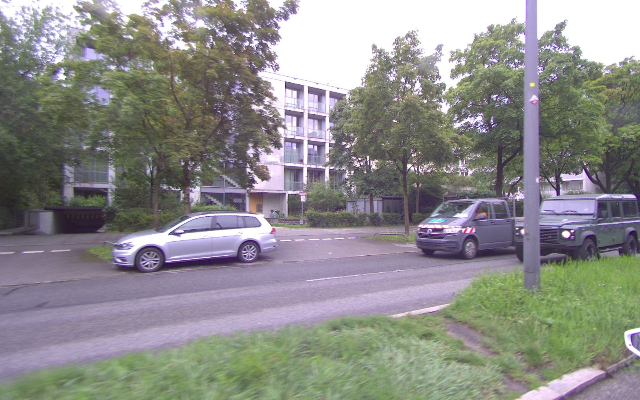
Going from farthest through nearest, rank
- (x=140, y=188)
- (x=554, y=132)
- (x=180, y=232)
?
1. (x=140, y=188)
2. (x=554, y=132)
3. (x=180, y=232)

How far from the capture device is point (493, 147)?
2307 cm

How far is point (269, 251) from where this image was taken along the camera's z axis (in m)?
11.4

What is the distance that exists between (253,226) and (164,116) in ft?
22.2

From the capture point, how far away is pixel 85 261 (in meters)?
9.04

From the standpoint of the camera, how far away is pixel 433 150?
14.6 m

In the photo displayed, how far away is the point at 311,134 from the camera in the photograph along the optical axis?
39.1 metres

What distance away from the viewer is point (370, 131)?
16.4 m

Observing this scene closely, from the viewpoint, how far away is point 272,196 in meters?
36.4

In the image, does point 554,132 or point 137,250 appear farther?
point 554,132

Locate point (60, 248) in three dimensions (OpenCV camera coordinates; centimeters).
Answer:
(-836, 143, 1049)

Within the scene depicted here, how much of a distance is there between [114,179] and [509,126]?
26.3 m

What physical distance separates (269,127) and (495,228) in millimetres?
8586

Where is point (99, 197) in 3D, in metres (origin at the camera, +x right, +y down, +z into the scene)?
(-18.32, -0.41, 26.96)

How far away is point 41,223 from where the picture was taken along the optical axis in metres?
19.6

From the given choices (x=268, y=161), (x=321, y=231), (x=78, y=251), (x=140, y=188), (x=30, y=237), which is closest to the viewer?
(x=78, y=251)

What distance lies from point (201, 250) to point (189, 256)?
0.35 meters

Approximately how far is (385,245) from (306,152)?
27.9m

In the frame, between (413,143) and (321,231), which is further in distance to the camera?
(321,231)

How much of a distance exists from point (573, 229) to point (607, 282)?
16.2 ft

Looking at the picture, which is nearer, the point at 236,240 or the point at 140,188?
the point at 236,240

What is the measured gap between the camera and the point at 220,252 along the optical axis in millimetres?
9339

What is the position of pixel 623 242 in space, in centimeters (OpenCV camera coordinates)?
(924, 118, 1006)
